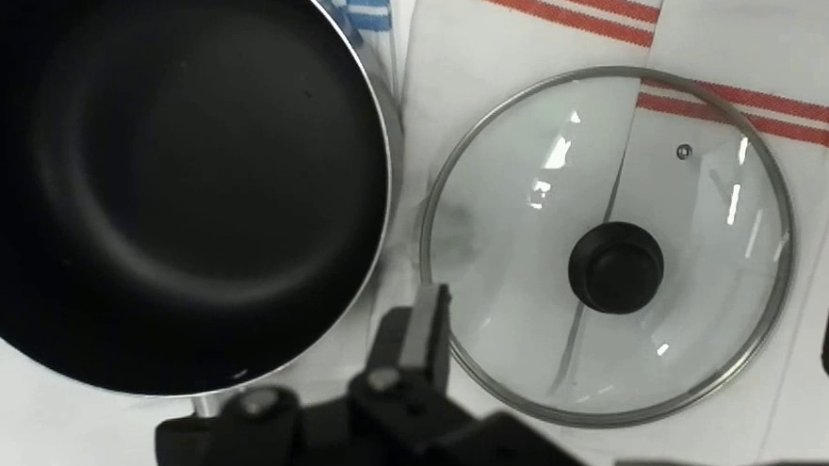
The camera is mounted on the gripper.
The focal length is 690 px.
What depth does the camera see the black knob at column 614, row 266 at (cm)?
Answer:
Approximately 43 cm.
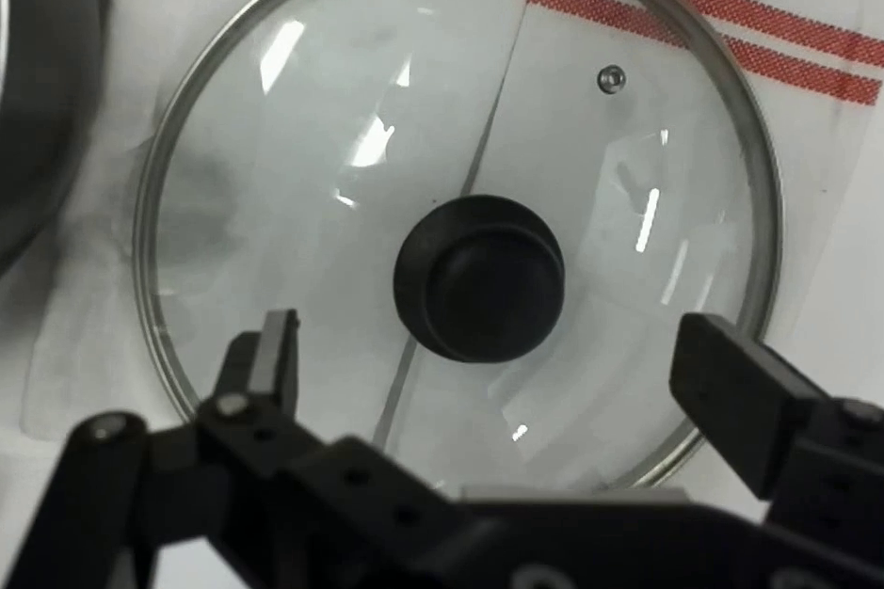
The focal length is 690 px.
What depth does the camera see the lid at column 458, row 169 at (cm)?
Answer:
Approximately 27 cm.
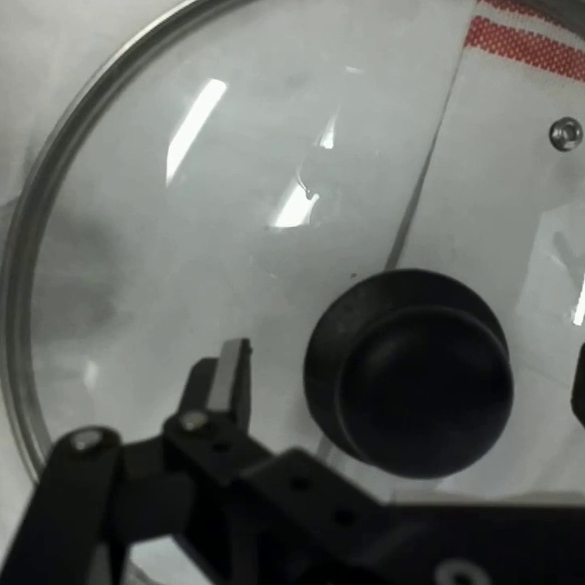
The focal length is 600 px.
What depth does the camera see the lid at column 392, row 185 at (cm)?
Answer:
Approximately 20 cm.
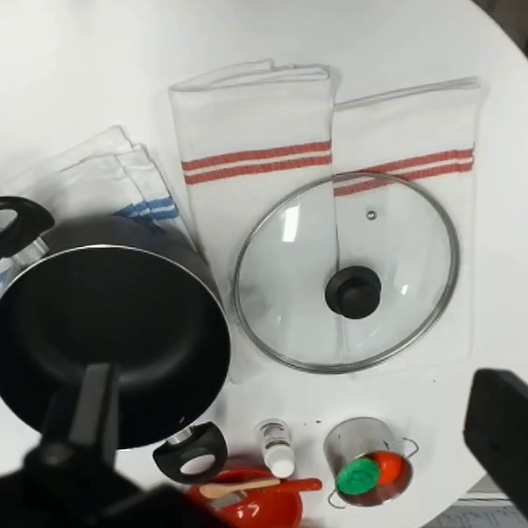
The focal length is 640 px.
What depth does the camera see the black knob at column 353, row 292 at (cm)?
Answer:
Approximately 69 cm.
